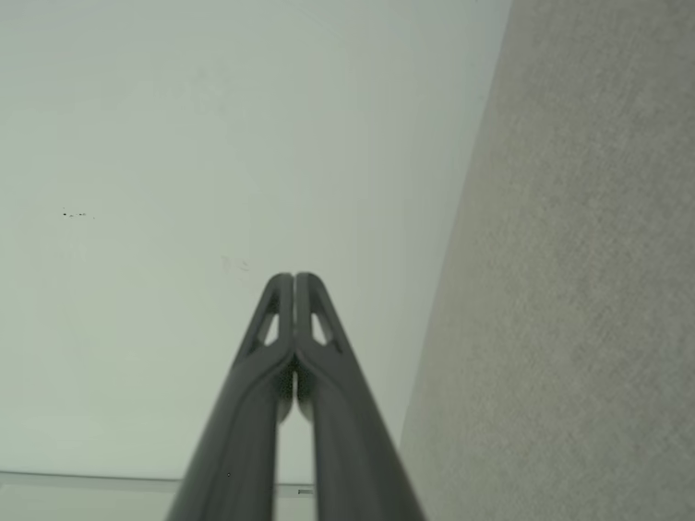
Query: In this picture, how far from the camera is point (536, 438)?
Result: I'd estimate 27.4 cm.
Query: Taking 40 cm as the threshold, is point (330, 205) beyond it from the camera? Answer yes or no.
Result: Yes
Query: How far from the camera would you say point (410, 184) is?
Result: Close to 64.0 cm.
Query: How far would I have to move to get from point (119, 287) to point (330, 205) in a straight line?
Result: 38.8 cm or so.
